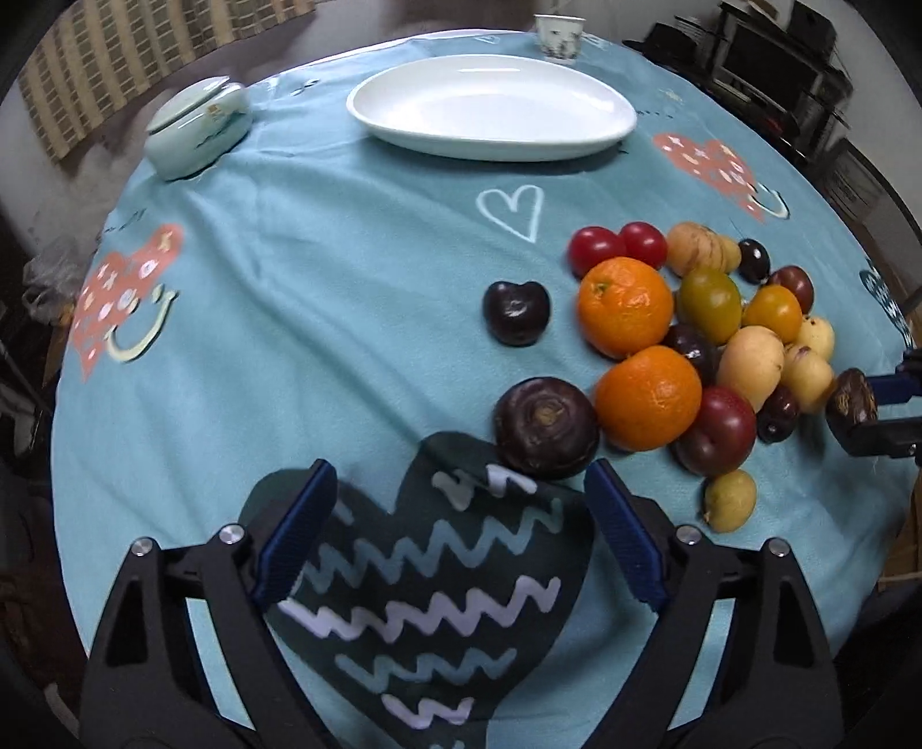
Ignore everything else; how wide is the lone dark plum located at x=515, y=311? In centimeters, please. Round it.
Just about 3 cm.

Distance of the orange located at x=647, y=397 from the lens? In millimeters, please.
The orange located at x=647, y=397 sits about 113 mm away.

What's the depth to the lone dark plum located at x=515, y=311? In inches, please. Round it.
Close to 6 in.

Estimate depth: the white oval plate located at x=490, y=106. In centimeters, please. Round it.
I'd estimate 27 cm.

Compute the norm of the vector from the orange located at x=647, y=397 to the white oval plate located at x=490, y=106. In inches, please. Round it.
It comes to 12 in.

